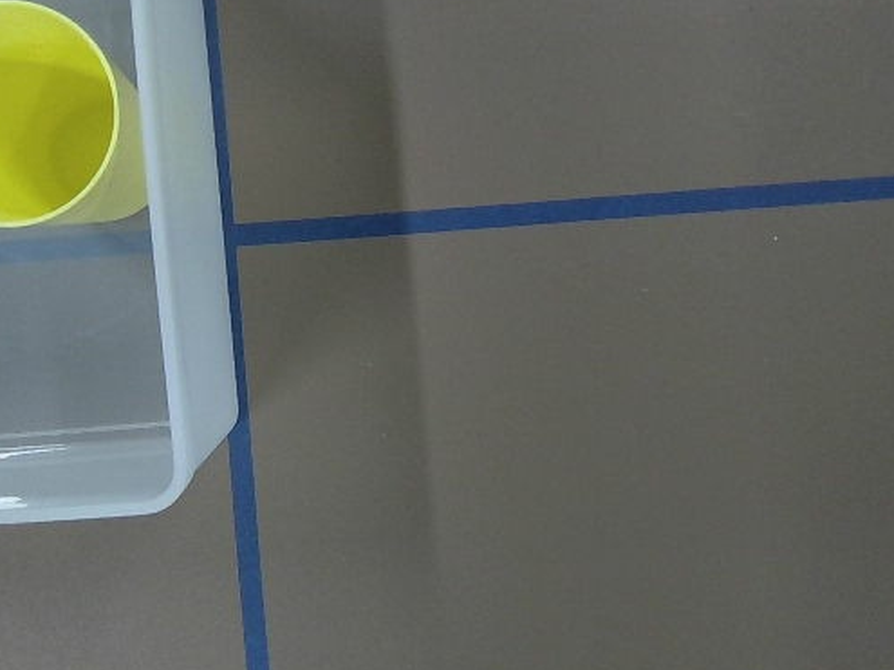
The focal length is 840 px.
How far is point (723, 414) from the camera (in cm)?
36.8
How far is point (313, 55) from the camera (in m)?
0.36
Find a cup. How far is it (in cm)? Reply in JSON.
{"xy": [8, 116], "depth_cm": 33.5}
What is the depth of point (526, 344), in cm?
36.8
